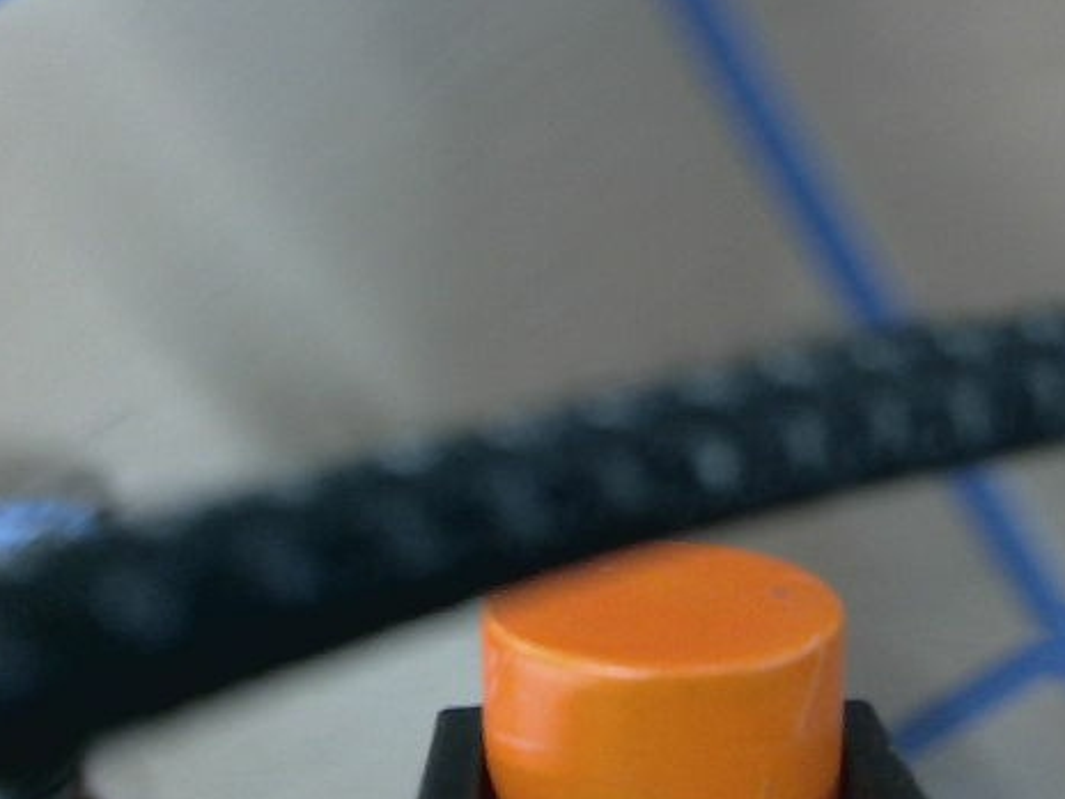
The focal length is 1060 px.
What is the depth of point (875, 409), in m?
0.204
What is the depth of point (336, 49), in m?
0.198
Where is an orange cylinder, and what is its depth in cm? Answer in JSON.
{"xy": [662, 710], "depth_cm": 11.3}
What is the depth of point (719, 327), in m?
0.204
